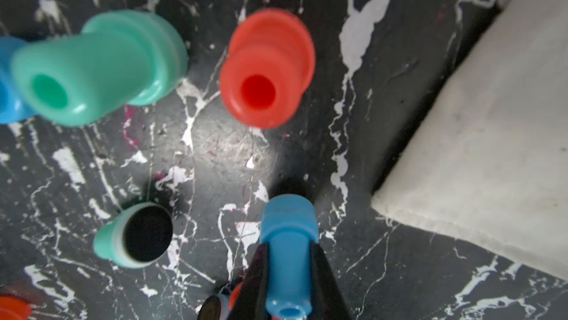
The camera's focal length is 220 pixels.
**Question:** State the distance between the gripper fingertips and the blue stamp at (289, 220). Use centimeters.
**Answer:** The separation between the fingertips and the blue stamp at (289, 220) measures 1.6 centimetres.

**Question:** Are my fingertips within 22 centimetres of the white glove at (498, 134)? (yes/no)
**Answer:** Yes

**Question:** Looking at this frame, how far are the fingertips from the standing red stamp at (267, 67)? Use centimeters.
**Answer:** From the end effector fingertips to the standing red stamp at (267, 67) it is 8.1 centimetres.

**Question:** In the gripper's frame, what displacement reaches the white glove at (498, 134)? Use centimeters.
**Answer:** The fingertips will meet the white glove at (498, 134) after a gripper-frame move of 7.9 centimetres to the right, 4.8 centimetres up and 1.3 centimetres forward.

